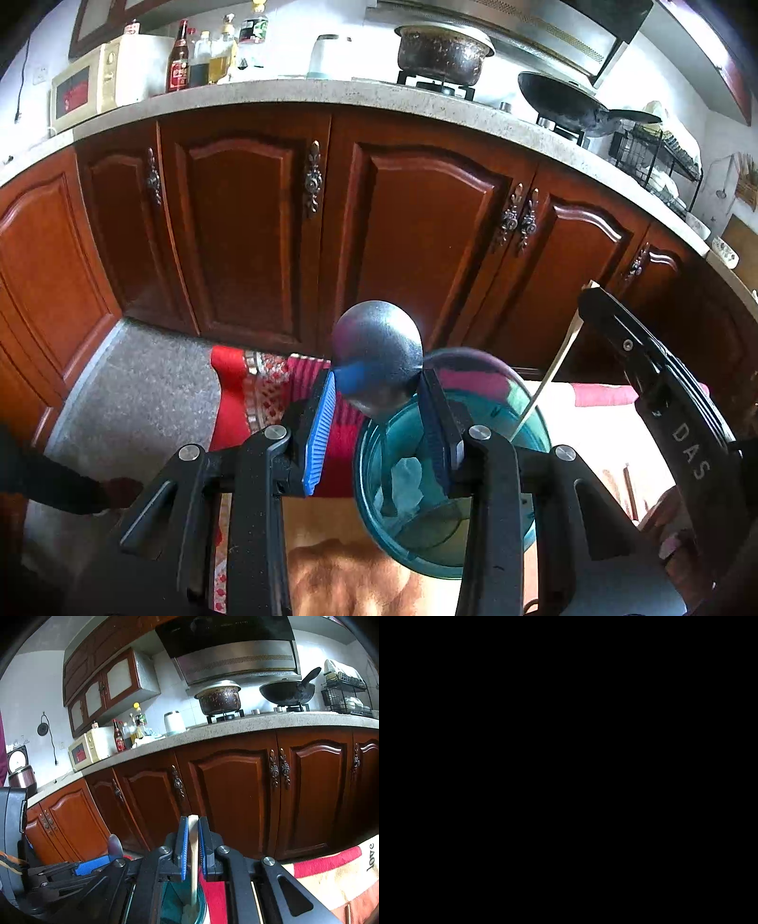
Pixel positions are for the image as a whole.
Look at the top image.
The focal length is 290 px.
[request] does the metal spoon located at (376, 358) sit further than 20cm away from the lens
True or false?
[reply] False.
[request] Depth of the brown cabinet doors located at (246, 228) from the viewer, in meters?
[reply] 0.597m.
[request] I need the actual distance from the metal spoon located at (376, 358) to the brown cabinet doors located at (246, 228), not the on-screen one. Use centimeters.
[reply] 60.2cm.
